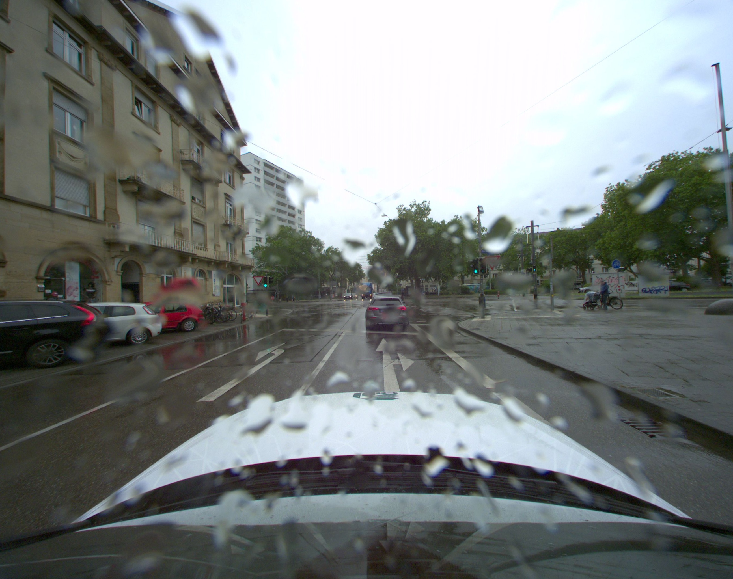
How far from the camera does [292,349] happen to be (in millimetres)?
7847

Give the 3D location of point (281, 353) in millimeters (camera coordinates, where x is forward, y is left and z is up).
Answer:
(7307, 2408, -1721)

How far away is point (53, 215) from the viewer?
40.3 feet

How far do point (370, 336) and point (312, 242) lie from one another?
72.4m

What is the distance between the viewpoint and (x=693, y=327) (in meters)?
7.58

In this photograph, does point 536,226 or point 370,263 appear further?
point 370,263

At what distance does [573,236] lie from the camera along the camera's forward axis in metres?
68.0

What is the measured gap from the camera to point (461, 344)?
7.72 m

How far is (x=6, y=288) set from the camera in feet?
34.8

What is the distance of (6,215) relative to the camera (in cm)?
1069

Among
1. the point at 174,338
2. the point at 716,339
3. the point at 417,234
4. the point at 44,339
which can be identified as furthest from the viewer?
the point at 417,234

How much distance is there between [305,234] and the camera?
79.9m

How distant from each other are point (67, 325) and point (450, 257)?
52.3 m

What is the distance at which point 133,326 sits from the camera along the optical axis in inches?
376

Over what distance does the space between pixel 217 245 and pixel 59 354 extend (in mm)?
20016

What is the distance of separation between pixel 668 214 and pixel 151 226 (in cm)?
6294

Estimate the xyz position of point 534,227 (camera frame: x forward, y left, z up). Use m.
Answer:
(26.35, -15.59, 5.73)

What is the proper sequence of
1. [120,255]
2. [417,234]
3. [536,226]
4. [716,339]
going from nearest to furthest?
[716,339] → [120,255] → [536,226] → [417,234]

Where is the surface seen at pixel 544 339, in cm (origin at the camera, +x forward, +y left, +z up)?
(731, -462, -136)

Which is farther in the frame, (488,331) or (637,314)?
(637,314)

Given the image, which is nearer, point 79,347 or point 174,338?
point 79,347

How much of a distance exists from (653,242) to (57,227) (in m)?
70.2

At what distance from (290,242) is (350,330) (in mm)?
66266
